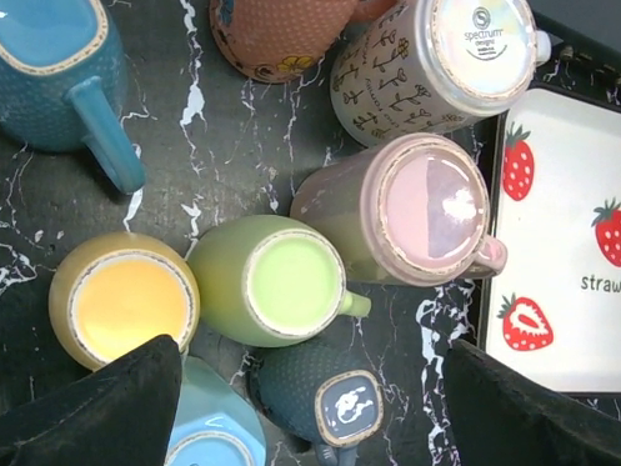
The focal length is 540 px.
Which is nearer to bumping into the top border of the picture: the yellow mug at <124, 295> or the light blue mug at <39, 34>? the light blue mug
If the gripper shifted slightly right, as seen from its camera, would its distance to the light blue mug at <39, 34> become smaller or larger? larger
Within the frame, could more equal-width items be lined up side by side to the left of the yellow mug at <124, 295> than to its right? no
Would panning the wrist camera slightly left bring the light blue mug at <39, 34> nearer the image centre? yes
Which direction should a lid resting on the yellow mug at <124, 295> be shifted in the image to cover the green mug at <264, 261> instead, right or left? right
